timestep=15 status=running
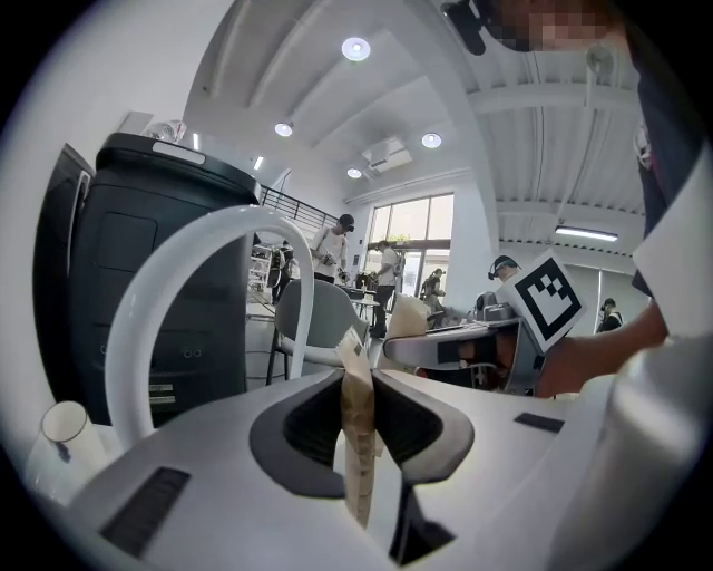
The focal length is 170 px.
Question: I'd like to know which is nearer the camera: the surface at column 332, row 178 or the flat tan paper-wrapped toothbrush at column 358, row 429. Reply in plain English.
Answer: Of the surface at column 332, row 178 and the flat tan paper-wrapped toothbrush at column 358, row 429, the camera is closer to the flat tan paper-wrapped toothbrush at column 358, row 429.

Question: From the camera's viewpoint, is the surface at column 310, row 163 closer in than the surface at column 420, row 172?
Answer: no

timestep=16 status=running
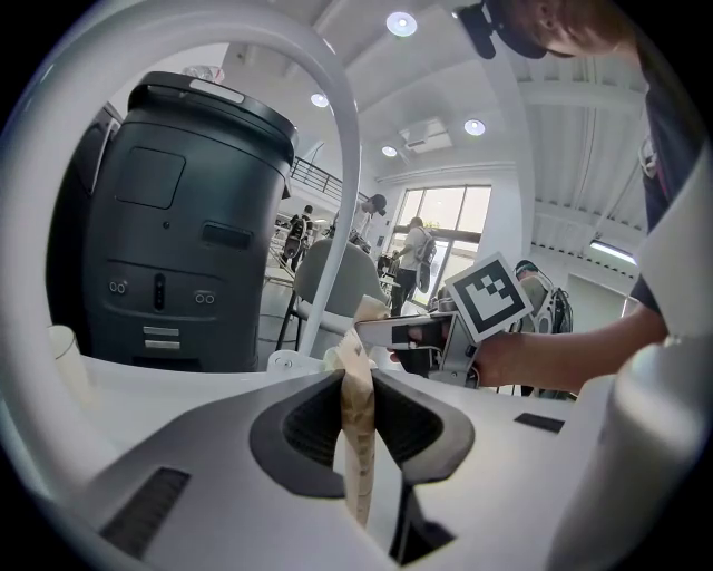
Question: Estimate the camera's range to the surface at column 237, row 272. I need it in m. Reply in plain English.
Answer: Looking through the camera, the surface at column 237, row 272 is about 0.39 metres away.

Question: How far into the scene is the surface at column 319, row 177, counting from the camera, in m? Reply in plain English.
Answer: Relative to the camera, the surface at column 319, row 177 sits at a depth of 5.09 metres.

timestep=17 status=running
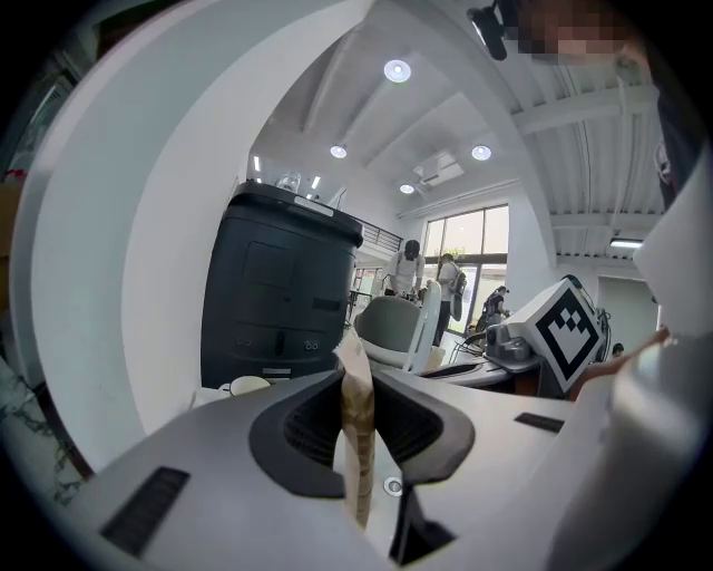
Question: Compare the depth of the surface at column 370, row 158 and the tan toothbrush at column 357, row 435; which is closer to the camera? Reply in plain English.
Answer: Looking at the surface at column 370, row 158 and the tan toothbrush at column 357, row 435, what sits nearer the lens is the tan toothbrush at column 357, row 435.

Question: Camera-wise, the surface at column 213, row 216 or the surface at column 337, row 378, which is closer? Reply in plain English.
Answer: Measured from the camera, the closer of the surface at column 213, row 216 and the surface at column 337, row 378 is the surface at column 337, row 378.

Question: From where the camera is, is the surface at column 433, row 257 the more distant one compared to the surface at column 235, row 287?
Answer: yes

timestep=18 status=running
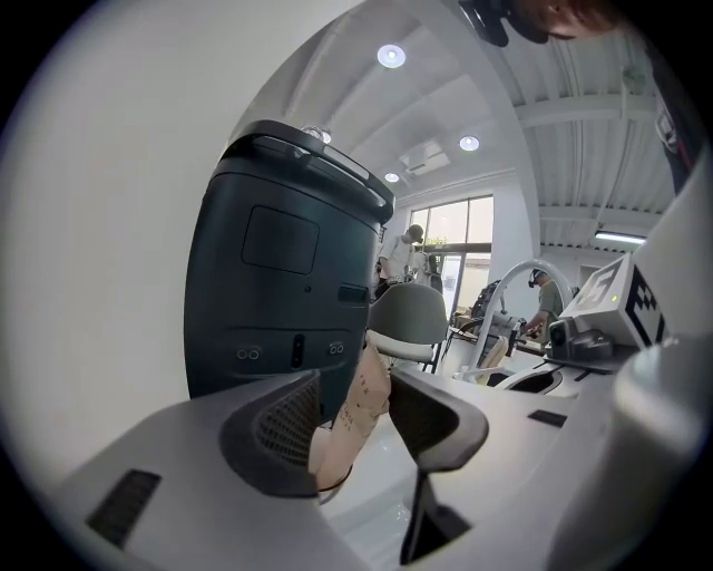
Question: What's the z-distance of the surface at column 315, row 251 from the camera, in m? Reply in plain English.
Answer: The range from the camera to the surface at column 315, row 251 is 0.38 metres.

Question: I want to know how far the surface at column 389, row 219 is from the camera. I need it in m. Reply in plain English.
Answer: The photo places the surface at column 389, row 219 at a depth of 0.54 metres.

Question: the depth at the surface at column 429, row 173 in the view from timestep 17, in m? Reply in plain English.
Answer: The camera's distance to the surface at column 429, row 173 in the view from timestep 17 comes out to 4.30 metres.

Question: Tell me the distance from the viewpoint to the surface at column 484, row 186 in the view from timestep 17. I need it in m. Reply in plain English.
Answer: The surface at column 484, row 186 in the view from timestep 17 sits 3.65 metres from the camera.

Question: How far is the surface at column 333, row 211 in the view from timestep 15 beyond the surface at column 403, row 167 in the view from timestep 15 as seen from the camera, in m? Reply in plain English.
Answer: The distance from the camera to the surface at column 333, row 211 in the view from timestep 15 minus the distance to the surface at column 403, row 167 in the view from timestep 15 comes out to 1.51 metres.

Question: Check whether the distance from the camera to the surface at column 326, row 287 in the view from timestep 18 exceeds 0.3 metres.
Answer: yes

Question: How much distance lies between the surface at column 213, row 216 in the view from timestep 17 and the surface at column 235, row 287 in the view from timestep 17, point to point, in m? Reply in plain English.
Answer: As the crow flies, the surface at column 213, row 216 in the view from timestep 17 to the surface at column 235, row 287 in the view from timestep 17 is 0.26 metres.

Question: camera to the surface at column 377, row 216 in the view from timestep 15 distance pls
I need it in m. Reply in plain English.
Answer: The range from the camera to the surface at column 377, row 216 in the view from timestep 15 is 6.31 metres.

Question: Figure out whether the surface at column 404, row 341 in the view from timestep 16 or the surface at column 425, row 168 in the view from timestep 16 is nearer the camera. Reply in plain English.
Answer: Comparing the surface at column 425, row 168 in the view from timestep 16 and the surface at column 404, row 341 in the view from timestep 16, the smaller distance from the camera belongs to the surface at column 404, row 341 in the view from timestep 16.

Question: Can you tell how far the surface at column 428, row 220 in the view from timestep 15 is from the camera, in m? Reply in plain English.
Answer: The range from the camera to the surface at column 428, row 220 in the view from timestep 15 is 4.88 metres.

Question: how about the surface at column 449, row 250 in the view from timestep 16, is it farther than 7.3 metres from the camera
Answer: no

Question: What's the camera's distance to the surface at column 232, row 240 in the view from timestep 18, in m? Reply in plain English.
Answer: From the lens, the surface at column 232, row 240 in the view from timestep 18 is about 0.28 metres away.

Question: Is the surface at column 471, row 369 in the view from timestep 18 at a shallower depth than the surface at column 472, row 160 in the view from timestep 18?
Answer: yes

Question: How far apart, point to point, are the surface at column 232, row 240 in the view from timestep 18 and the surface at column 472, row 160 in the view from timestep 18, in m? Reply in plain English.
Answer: The straight-line distance between the surface at column 232, row 240 in the view from timestep 18 and the surface at column 472, row 160 in the view from timestep 18 is 6.16 metres.

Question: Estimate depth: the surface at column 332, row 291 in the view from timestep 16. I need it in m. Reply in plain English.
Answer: The range from the camera to the surface at column 332, row 291 in the view from timestep 16 is 0.63 metres.

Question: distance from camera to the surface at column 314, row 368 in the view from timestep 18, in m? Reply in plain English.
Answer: The surface at column 314, row 368 in the view from timestep 18 appears at a camera distance of 0.42 metres.

